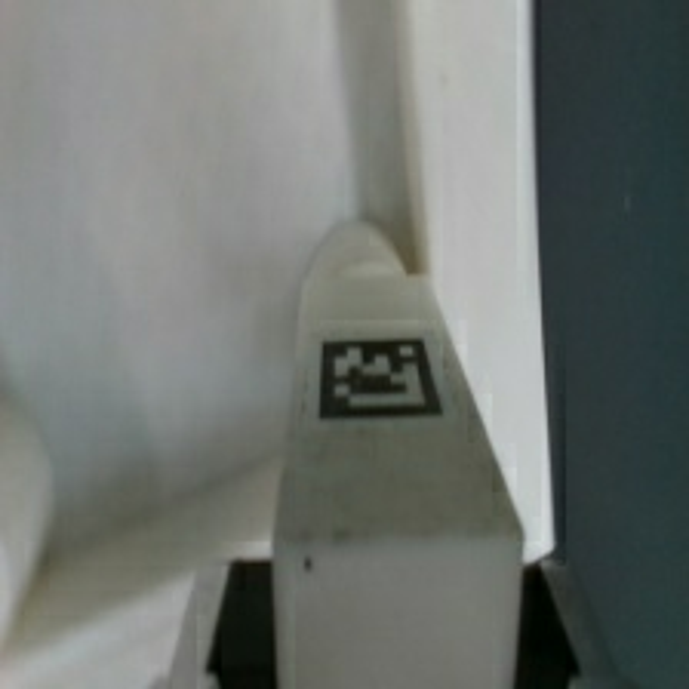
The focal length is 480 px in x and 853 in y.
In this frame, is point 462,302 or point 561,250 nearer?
point 462,302

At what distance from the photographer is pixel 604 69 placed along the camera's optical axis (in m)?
0.147

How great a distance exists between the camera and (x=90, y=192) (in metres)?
0.140

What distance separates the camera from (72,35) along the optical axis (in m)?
0.132

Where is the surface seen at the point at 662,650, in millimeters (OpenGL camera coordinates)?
(123, -69, -191)

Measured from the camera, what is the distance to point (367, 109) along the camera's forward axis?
0.142 m

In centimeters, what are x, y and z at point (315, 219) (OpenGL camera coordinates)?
(-1.0, 2.0, -14.7)

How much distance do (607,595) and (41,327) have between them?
20.2 cm

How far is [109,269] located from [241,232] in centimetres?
4.0

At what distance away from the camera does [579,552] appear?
17.9 centimetres

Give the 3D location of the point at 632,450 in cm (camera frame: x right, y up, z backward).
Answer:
(10.0, -2.2, -17.3)

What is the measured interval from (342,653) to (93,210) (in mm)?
116

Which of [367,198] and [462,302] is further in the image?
[367,198]

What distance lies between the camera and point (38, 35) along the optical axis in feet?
0.431

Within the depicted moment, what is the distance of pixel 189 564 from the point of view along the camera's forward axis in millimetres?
139

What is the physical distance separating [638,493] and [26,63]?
0.211 m

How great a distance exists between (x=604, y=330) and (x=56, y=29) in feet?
0.569

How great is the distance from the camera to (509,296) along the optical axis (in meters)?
0.127

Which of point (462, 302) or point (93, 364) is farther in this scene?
point (93, 364)

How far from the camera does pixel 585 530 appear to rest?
178mm

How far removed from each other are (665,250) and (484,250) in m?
0.078
